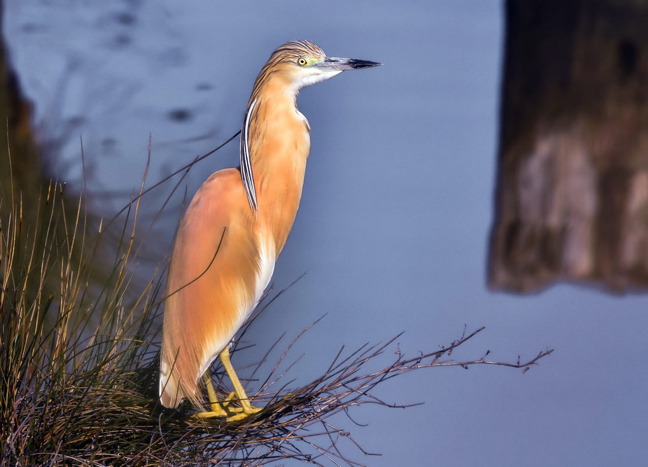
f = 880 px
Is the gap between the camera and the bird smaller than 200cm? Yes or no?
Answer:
yes
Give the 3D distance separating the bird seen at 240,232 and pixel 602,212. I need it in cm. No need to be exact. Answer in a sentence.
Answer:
The direct distance between the bird seen at 240,232 and pixel 602,212 works out to 48cm.
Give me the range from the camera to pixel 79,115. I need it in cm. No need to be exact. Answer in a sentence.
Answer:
From the lens, pixel 79,115 is about 113cm away.
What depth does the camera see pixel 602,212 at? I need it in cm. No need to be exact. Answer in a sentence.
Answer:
Pixel 602,212 lies at roughly 109cm from the camera.
